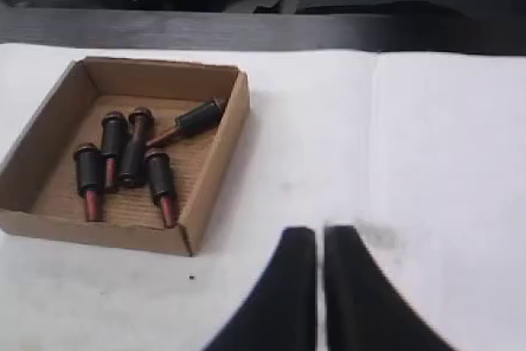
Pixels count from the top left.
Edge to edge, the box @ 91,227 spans 0.161 meters.
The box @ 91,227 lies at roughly 0.397 meters from the camera.
